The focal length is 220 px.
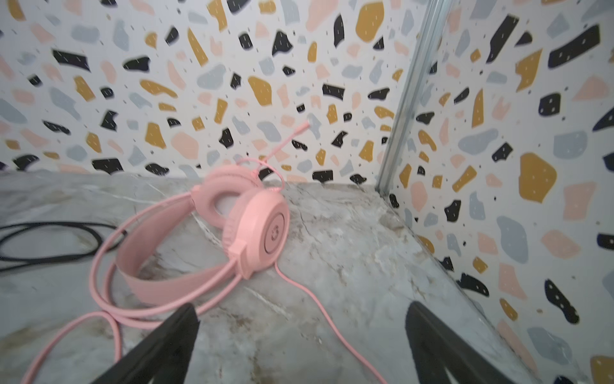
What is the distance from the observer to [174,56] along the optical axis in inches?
16.33

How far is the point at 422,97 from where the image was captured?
0.482 metres

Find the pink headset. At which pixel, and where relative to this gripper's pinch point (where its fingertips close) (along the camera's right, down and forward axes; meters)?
[253, 219], offset (-0.055, -0.019, 0.150)

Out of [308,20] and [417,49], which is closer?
[308,20]

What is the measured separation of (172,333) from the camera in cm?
7.7

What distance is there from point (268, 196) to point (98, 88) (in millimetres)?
432

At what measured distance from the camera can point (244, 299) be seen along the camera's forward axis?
0.257 metres

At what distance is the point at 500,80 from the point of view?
13.00 inches

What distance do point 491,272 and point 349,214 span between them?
9.11 inches

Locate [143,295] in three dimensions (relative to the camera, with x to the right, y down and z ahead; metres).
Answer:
(-0.165, 0.102, 0.223)

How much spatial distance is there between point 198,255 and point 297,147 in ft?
1.048

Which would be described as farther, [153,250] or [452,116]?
[452,116]

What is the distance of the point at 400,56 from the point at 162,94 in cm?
50.8

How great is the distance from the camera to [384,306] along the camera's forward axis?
0.273 m

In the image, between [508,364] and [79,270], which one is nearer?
[508,364]

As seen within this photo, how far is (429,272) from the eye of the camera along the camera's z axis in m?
0.333

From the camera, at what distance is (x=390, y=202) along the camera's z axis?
1.918ft

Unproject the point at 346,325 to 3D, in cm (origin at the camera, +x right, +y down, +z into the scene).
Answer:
(5.1, 14.4, 24.6)
